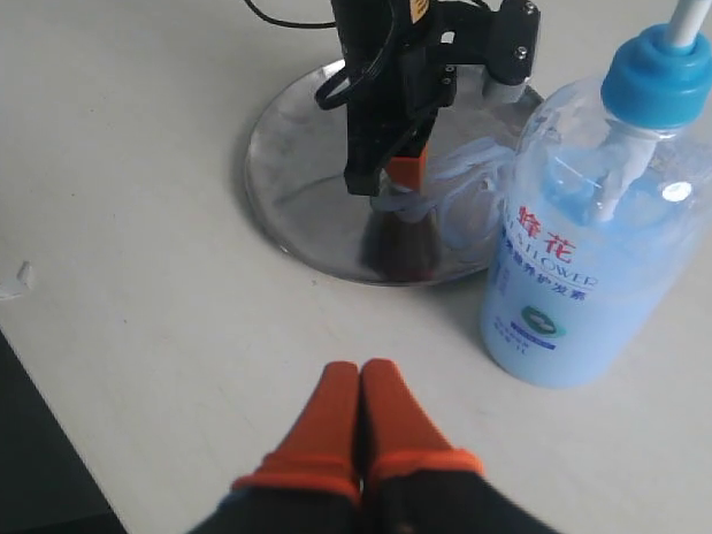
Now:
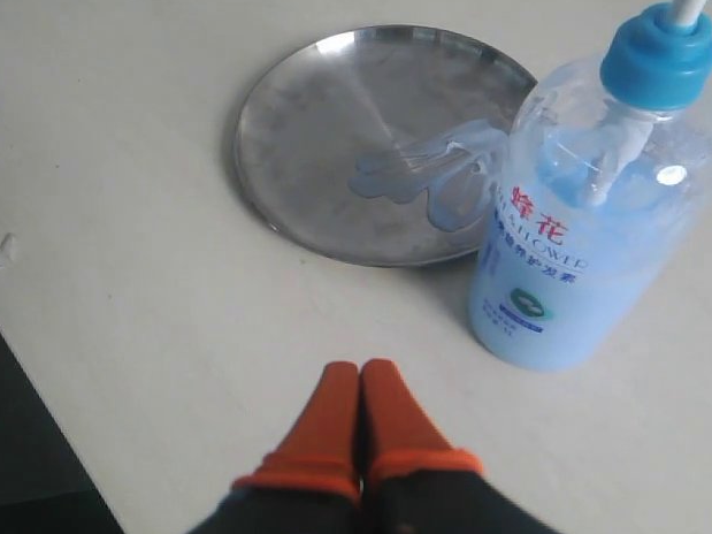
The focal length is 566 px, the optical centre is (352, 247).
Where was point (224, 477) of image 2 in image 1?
hidden
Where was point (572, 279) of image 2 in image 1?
[582, 296]
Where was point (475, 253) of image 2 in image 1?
[486, 271]
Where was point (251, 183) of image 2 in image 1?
[261, 207]
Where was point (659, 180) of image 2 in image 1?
[665, 196]
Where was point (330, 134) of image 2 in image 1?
[338, 156]
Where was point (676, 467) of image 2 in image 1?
[696, 483]
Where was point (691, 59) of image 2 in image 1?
[691, 78]
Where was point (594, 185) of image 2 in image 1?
[599, 203]
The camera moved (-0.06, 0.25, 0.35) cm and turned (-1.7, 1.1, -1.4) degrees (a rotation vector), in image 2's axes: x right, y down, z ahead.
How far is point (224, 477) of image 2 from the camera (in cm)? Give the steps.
In image 1: hidden, so can't triangulate
Depth ≈ 33.5 cm
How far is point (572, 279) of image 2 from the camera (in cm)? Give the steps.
In image 1: (582, 296)
Lens distortion: small
Corrected for the turn = (582, 296) rotated by (1.7, -1.1, 1.4) degrees = (568, 284)
Parallax in y = 284 − 279 = 5 px, too small to triangulate
Depth ≈ 26.1 cm
